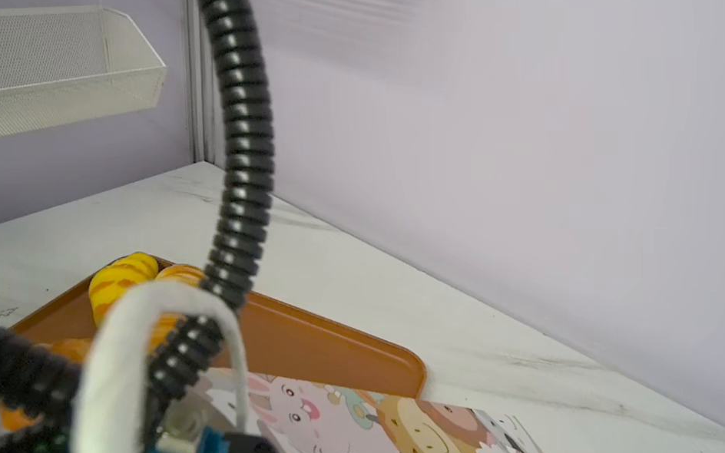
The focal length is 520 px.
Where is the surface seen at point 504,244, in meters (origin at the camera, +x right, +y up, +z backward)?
(0.169, -0.023, -0.629)

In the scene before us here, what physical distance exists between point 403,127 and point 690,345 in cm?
39.1

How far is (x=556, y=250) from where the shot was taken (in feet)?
1.943

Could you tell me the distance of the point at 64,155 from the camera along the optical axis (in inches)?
29.32

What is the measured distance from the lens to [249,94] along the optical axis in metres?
0.097

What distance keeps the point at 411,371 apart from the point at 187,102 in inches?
24.01

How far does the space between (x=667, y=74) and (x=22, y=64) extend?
710mm

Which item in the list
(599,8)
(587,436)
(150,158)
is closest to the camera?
(587,436)

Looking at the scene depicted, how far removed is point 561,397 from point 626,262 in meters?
0.150

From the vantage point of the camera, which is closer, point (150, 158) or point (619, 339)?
point (619, 339)

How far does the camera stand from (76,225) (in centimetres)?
67.1

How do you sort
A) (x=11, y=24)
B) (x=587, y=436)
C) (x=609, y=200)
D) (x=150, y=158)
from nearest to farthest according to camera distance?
1. (x=587, y=436)
2. (x=609, y=200)
3. (x=11, y=24)
4. (x=150, y=158)

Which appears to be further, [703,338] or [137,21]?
[137,21]

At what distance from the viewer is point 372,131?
2.316 feet

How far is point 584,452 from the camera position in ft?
1.495

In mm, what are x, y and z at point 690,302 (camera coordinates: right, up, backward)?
(324, -72, -523)

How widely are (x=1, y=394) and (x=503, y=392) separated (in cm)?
49.0

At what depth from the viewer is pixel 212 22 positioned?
0.097 metres

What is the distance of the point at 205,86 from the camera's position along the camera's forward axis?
2.875 ft

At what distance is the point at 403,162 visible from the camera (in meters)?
0.688

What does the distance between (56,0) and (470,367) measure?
665mm

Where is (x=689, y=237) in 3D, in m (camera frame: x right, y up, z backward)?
(0.311, -0.012, -0.509)

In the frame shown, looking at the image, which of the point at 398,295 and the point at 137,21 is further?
the point at 137,21
